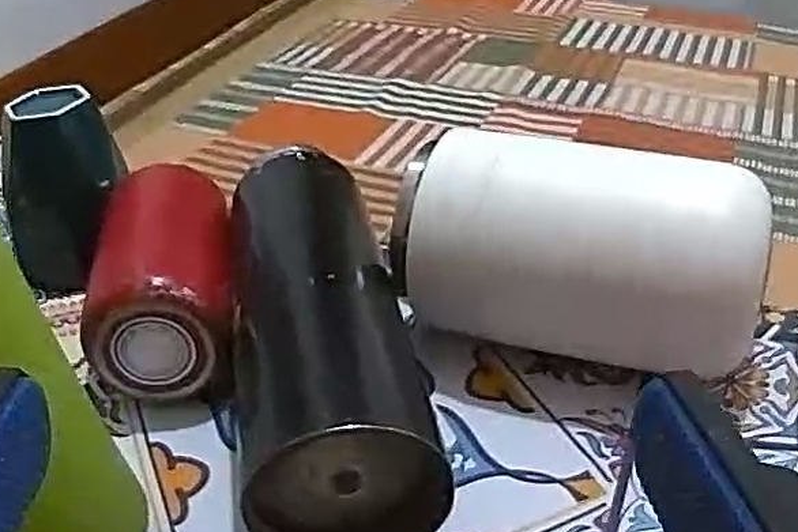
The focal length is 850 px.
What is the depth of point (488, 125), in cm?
96.4
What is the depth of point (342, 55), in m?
1.218
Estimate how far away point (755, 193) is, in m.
0.278
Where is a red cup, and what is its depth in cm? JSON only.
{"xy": [160, 280], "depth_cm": 30.6}
